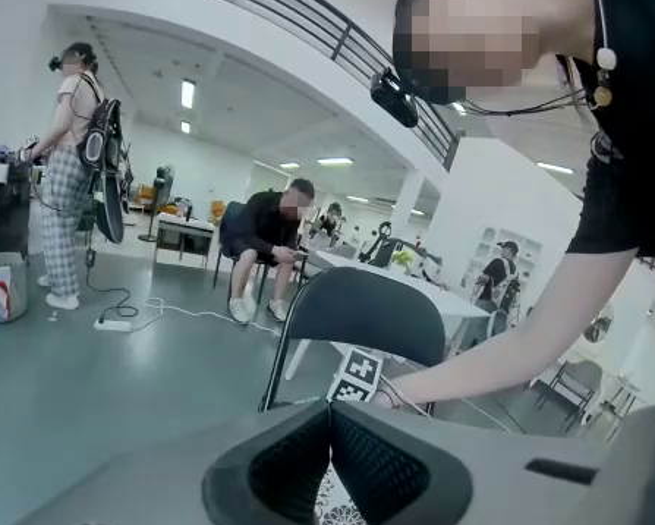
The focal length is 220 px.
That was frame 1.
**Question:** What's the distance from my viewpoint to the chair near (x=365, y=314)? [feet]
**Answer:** 1.7

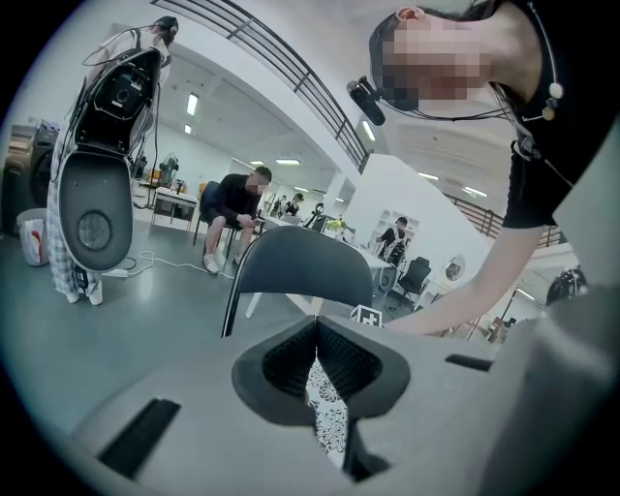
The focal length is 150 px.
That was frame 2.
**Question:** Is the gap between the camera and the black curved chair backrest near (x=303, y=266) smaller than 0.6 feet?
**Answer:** no

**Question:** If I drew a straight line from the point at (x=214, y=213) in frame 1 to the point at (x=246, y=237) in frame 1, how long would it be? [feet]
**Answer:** 17.9

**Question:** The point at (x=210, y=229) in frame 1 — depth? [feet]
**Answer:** 7.1

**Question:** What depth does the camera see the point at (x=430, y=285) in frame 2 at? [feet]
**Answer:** 8.1

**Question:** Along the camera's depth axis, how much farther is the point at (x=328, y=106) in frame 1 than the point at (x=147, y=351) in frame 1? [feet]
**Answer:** 5.5

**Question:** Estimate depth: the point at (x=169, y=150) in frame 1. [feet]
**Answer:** 16.2

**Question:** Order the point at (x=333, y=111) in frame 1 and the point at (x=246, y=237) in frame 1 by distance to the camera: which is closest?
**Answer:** point at (x=246, y=237) in frame 1

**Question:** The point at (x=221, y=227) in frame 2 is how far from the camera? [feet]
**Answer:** 3.9

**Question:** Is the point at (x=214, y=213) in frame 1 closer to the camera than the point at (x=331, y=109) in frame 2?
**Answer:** no

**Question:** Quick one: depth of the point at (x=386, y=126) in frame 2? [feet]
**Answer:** 13.5

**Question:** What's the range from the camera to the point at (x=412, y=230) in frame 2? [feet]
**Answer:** 10.2

